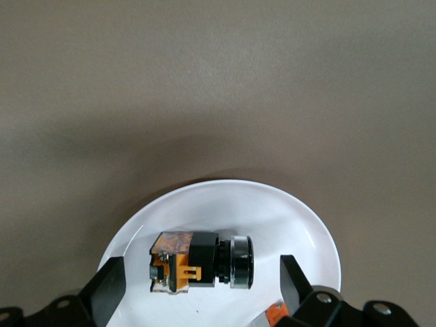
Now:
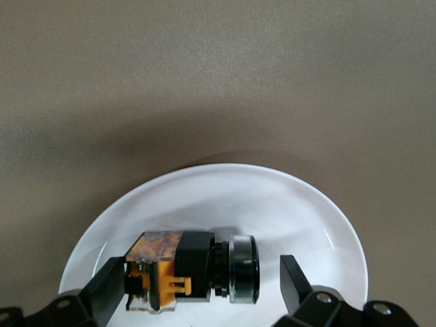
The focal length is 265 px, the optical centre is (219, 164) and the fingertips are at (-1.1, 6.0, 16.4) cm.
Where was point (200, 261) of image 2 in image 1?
[208, 254]
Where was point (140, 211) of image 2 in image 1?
[159, 215]
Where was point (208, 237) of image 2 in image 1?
[214, 236]
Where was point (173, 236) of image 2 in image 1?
[185, 235]
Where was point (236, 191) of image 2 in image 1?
[236, 200]
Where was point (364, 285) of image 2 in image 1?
[338, 279]
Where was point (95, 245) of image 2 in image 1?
[123, 242]
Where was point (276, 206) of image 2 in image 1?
[268, 213]
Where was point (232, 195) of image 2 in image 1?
[233, 204]
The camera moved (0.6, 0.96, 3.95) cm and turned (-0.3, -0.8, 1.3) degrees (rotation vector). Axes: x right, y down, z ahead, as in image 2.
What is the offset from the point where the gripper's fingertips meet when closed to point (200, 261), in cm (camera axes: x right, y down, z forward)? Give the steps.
In image 1: (208, 254)
Lens distortion: small
Corrected for the turn = (208, 254) rotated by (0.3, 0.8, -1.3) degrees = (214, 253)
Shift in x = 214 - 200 = 14 px
Pixels from centre = 214 - 219 = -5 px
Depth = (focal length · move right - pixels from centre · move ahead) / shift = (265 · 0.6 - (-5) · 3.95) / 14 = (159 - (-19.75)) / 14 = 178.75 / 14 = 12.8 cm
Right of the camera = (x - centre x) · depth / focal length = (200 - 219) · 12.8 / 265 = -0.9 cm
Down from the camera = (y - centre y) · depth / focal length = (261 - 164) · 12.8 / 265 = 4.7 cm
From the fingertips = (right, down, depth) - fingertips = (-0.9, 4.7, 12.8) - (-1.1, 6.0, 16.4) = (0.2, -1.3, -3.6) cm
If I closed now, would that point be between the fingertips? maybe
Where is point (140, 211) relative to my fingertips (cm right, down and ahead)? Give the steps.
In image 1: (159, 215)
Lens distortion: small
Corrected for the turn = (159, 215) rotated by (0.3, 0.8, -1.3) degrees = (164, 215)
Shift in x = 164 - 140 = 24 px
Pixels from centre = 164 - 219 = -55 px
Depth = (focal length · move right - pixels from centre · move ahead) / shift = (265 · 0.6 - (-55) · 3.95) / 24 = (159 - (-217.25)) / 24 = 376.25 / 24 = 15.7 cm
Right of the camera = (x - centre x) · depth / focal length = (140 - 219) · 15.7 / 265 = -4.7 cm
Down from the camera = (y - centre y) · depth / focal length = (211 - 164) · 15.7 / 265 = 2.8 cm
From the fingertips = (right, down, depth) - fingertips = (-4.7, 2.8, 15.7) - (-1.1, 6.0, 16.4) = (-3.6, -3.2, -0.7) cm
If I closed now, would that point be between the fingertips? no
